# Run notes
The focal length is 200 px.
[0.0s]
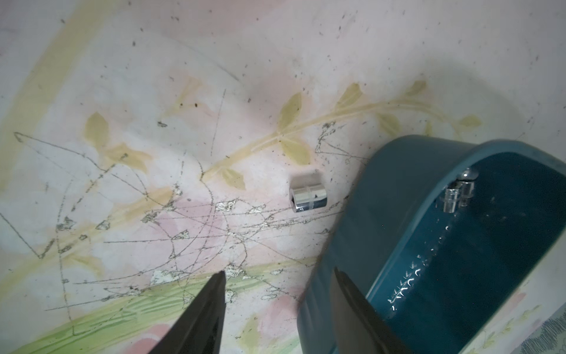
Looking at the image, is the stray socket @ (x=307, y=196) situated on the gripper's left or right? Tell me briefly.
right
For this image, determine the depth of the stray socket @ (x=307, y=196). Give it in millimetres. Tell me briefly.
165 mm.
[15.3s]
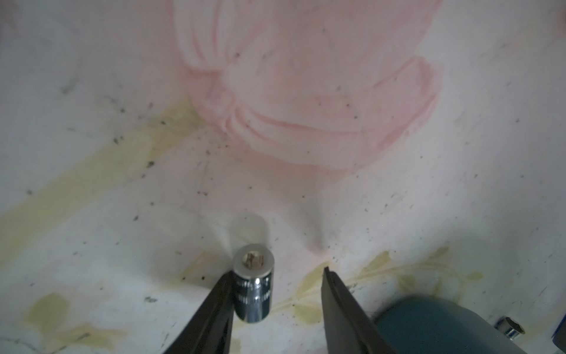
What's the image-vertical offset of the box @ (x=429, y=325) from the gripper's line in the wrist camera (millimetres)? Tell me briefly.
Offset is 54 mm down.
